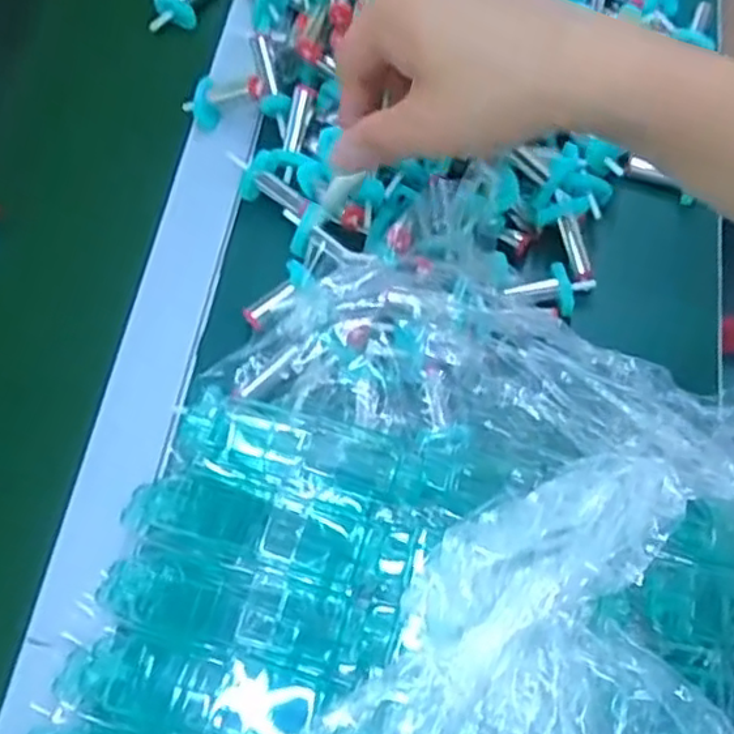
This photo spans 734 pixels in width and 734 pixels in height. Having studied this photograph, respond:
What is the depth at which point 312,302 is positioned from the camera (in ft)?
1.323

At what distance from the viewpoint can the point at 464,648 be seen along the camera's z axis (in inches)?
11.39

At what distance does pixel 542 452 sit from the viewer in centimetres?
37.0

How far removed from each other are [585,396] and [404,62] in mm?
176

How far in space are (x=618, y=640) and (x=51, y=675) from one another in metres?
0.262

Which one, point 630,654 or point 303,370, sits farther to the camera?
point 303,370

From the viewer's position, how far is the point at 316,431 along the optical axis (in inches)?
14.99

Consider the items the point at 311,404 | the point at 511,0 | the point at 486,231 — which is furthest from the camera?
the point at 486,231

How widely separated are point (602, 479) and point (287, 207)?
0.255m

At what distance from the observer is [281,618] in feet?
1.121

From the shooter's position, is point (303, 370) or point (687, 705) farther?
point (303, 370)

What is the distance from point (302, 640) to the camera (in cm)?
33.8

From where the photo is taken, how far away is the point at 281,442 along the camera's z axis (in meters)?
0.384

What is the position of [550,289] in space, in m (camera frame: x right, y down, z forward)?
(0.107, -0.042, 0.430)

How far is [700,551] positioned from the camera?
330 millimetres

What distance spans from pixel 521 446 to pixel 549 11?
0.615 feet

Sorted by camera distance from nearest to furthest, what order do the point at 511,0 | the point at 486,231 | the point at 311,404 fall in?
the point at 511,0
the point at 311,404
the point at 486,231

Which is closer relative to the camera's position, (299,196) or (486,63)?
(486,63)

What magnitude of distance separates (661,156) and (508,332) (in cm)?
11.5

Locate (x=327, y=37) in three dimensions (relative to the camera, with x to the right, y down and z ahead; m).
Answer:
(-0.020, -0.193, 0.495)

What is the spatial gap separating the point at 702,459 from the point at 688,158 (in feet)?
0.458

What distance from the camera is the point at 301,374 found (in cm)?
38.7

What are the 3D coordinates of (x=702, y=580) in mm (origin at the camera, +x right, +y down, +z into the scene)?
(157, 99, 321)
